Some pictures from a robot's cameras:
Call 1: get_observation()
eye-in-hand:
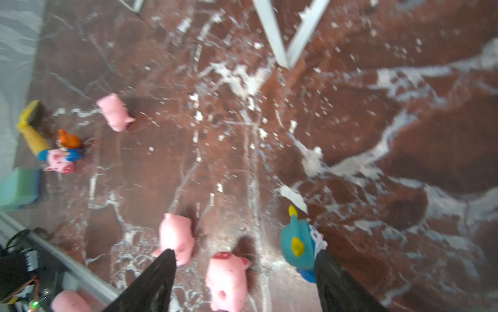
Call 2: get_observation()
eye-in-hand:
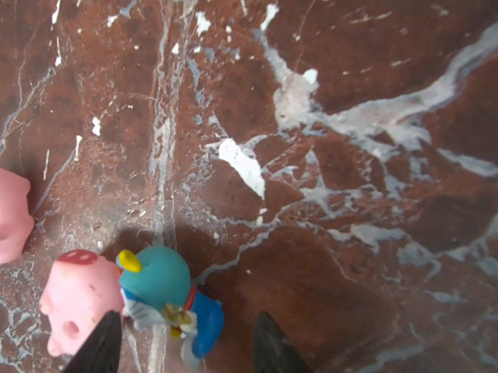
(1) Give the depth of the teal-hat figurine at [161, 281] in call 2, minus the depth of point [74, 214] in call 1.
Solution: -201 mm
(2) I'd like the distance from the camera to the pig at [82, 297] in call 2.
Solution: 98 mm
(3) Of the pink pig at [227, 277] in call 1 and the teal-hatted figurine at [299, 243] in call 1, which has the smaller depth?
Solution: the teal-hatted figurine
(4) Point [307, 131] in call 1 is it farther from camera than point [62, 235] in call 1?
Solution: no
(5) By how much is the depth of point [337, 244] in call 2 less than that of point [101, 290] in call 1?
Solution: 127 mm
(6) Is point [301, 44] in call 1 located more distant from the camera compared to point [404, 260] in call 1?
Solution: yes
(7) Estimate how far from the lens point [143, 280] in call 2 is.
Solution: 96 mm
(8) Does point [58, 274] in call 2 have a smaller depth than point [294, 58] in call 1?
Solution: yes
